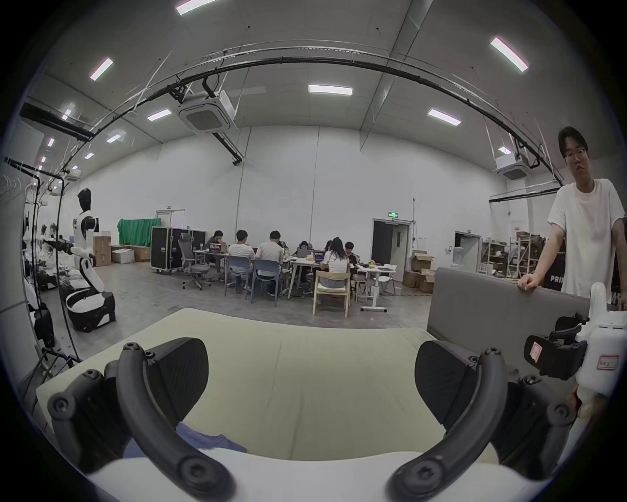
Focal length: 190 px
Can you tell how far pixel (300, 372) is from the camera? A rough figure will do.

around 0.8 m

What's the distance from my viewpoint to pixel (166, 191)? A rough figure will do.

around 6.0 m

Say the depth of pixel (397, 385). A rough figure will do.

around 0.6 m

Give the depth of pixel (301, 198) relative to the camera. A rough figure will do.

around 6.0 m

